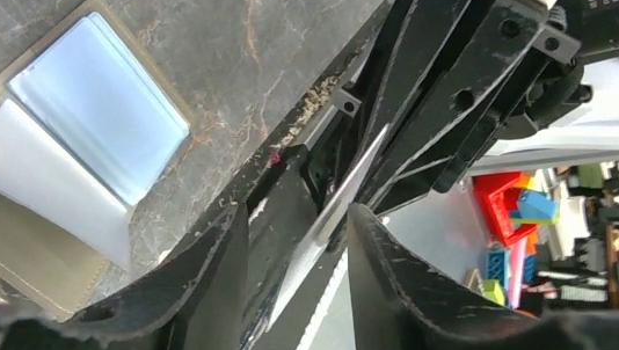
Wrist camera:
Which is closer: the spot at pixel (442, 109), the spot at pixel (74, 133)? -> the spot at pixel (442, 109)
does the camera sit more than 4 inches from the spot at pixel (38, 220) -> yes
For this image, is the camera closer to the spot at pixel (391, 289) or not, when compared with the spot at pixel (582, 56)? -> yes
